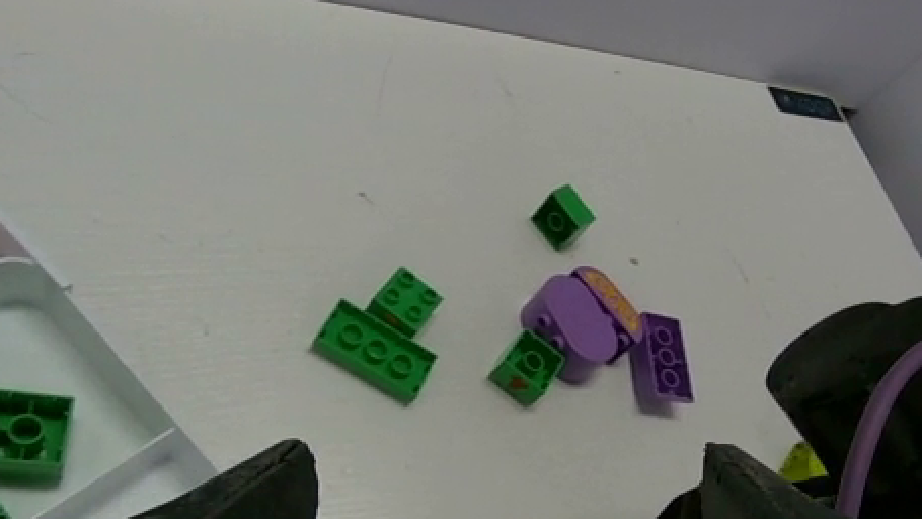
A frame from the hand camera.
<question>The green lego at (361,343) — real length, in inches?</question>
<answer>2.5</answer>
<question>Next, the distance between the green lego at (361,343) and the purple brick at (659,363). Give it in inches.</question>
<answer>7.9</answer>
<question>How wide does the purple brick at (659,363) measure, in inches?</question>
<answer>1.5</answer>
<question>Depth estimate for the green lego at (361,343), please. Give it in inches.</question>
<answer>17.5</answer>
